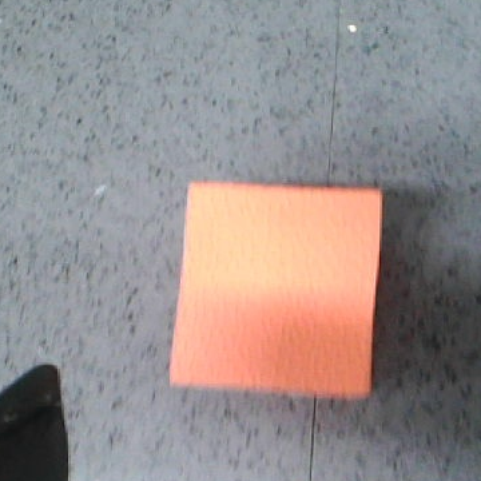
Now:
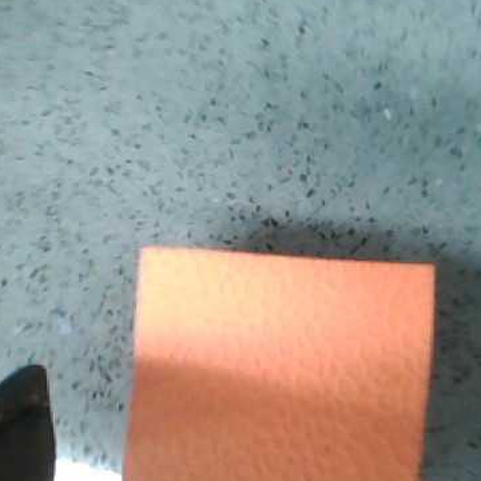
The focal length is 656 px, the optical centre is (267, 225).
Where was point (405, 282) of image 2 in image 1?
moved
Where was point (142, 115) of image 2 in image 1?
out of view
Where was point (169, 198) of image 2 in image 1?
out of view
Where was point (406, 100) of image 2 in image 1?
out of view
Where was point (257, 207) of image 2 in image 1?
out of view
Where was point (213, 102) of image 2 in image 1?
out of view
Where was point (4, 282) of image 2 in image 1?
out of view
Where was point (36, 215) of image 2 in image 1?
out of view
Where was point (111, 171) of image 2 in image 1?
out of view
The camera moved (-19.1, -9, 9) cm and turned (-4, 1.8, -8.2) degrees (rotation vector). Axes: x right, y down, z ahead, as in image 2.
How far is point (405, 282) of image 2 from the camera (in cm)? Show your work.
In image 1: it moved, so can't triangulate
Depth ≈ 13.0 cm
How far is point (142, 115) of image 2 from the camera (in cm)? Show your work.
In image 1: out of view, so can't triangulate
Depth ≈ 20.2 cm
